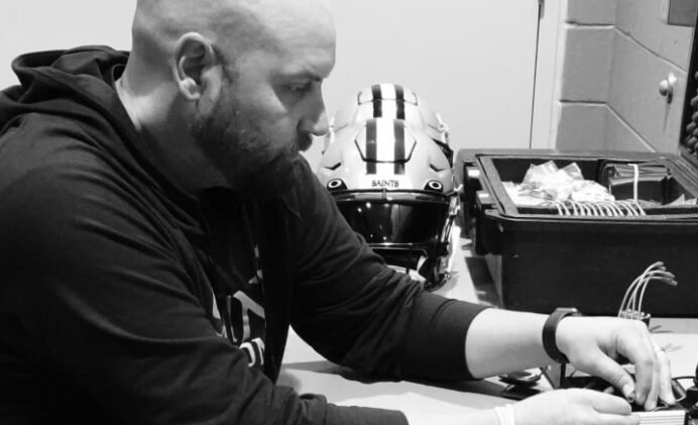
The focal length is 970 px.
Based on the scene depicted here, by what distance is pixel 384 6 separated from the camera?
256 cm

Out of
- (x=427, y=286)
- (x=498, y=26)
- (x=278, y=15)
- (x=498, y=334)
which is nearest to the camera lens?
(x=278, y=15)

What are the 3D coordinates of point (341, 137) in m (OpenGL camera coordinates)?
(-0.01, 0.13, -1.75)

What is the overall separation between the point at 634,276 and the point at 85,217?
31.3 inches

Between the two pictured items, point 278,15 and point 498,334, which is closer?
point 278,15

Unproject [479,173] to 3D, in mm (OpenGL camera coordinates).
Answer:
(223, 67, -1654)

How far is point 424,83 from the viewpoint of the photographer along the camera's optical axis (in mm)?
2612

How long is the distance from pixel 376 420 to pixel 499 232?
46 cm

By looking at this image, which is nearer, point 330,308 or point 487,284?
point 330,308

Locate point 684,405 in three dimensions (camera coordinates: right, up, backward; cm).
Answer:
(41, -23, -115)

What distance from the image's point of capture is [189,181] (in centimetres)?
119

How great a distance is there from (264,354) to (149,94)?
1.22ft

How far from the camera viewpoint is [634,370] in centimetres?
113

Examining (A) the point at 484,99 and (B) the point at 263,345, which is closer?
(B) the point at 263,345

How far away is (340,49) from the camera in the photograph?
2.59m

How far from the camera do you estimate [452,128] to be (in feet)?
8.66

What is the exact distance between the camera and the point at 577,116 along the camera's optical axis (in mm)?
2580

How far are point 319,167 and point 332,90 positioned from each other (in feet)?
2.95

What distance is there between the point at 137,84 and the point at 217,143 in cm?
12

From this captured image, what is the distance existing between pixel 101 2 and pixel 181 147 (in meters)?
1.52

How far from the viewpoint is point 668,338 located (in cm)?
137

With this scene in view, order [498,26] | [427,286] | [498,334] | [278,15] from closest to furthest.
[278,15] < [498,334] < [427,286] < [498,26]

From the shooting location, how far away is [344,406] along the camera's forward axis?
114 centimetres
